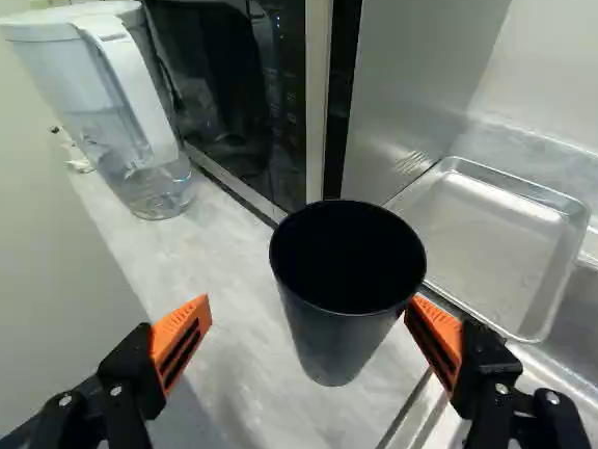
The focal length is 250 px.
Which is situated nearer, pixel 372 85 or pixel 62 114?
pixel 372 85

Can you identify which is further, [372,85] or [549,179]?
[549,179]

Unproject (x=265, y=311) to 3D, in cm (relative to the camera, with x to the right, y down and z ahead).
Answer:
(-4.1, 10.6, 29.5)

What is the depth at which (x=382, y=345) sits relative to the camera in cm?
25.5

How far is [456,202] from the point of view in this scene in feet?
1.432

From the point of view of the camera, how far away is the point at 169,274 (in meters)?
0.337

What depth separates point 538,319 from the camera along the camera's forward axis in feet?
0.813

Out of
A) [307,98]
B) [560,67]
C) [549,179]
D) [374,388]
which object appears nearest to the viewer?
[307,98]

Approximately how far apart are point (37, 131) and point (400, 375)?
31.32 inches

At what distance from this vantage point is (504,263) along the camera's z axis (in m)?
0.330

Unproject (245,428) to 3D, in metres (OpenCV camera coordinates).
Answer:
(-0.049, 0.187, 0.211)

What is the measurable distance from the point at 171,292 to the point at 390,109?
334 millimetres

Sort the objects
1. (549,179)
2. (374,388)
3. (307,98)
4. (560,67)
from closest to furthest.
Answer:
(307,98), (374,388), (560,67), (549,179)

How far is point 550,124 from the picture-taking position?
16.21 inches

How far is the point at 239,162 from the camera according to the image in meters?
0.356

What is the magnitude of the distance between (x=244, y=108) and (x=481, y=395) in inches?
12.00

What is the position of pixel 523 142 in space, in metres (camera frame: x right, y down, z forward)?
(0.397, -0.144, 0.433)

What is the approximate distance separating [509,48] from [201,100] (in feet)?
1.635

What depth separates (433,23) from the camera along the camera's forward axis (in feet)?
0.781

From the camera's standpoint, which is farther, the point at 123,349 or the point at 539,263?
the point at 539,263

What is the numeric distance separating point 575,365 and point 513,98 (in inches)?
18.46

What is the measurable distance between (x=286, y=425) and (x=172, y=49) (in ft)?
1.503

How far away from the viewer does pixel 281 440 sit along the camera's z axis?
0.669ft
